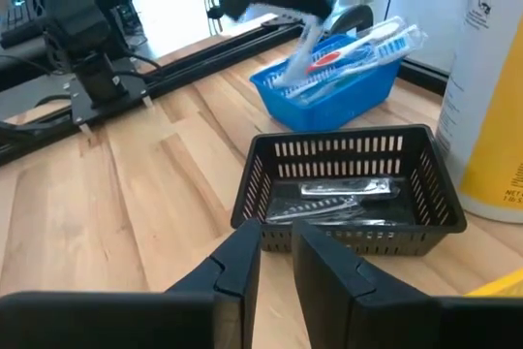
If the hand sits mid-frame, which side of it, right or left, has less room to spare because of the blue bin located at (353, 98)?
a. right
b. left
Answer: a
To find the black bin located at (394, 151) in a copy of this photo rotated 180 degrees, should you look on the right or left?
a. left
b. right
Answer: a
